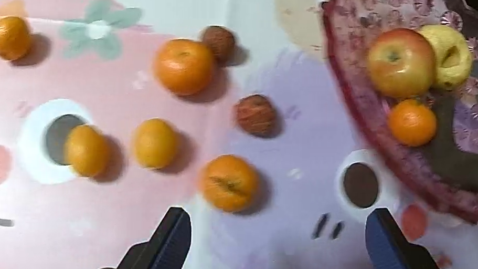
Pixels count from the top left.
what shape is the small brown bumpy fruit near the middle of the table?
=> roughly round
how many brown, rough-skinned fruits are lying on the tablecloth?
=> two
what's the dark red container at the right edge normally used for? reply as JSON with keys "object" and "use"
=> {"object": "dark red basket or tray", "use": "holding or serving items such as fruit"}
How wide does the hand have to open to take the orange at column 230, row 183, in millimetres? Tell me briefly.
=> Best guess: 41 millimeters.
